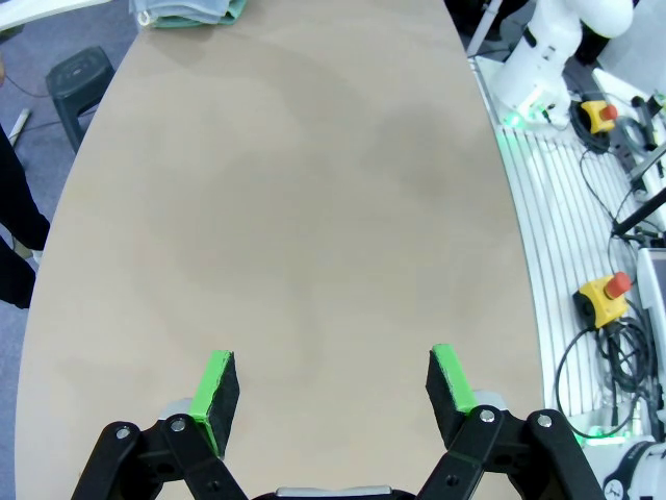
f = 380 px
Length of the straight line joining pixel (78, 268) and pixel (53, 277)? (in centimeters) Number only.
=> 3.7
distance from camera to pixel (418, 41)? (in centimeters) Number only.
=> 59.5
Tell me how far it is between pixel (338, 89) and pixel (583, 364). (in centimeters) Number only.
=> 61.3
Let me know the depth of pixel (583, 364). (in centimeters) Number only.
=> 54.4
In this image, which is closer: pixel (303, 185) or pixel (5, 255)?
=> pixel (303, 185)
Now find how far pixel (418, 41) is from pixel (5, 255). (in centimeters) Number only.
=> 115.9
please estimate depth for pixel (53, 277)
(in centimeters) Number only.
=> 35.5
